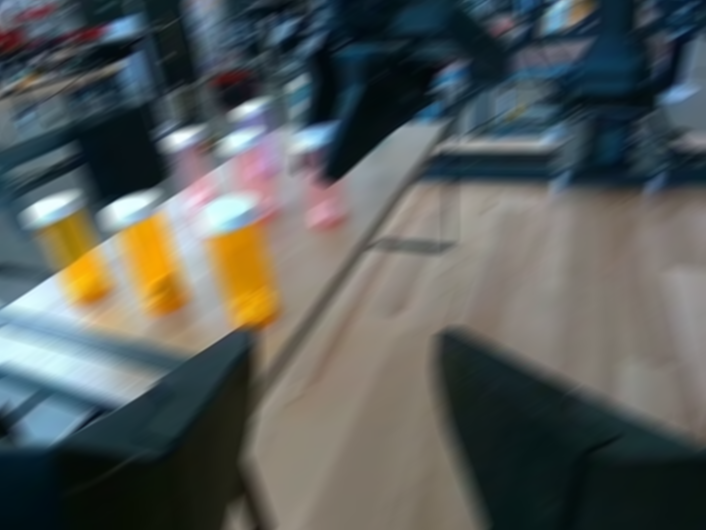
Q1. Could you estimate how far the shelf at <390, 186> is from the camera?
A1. 371 millimeters

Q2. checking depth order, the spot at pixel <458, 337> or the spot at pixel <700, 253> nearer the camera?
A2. The spot at pixel <458, 337>

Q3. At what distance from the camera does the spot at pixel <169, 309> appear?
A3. 256 millimeters

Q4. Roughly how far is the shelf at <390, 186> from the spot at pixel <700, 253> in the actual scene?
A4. 343 millimeters

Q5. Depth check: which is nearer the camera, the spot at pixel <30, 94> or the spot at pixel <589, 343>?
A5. The spot at pixel <589, 343>

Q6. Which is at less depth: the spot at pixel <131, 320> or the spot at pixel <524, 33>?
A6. The spot at pixel <131, 320>

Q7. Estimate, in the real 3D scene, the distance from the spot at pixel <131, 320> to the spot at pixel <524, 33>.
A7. 1637 millimeters

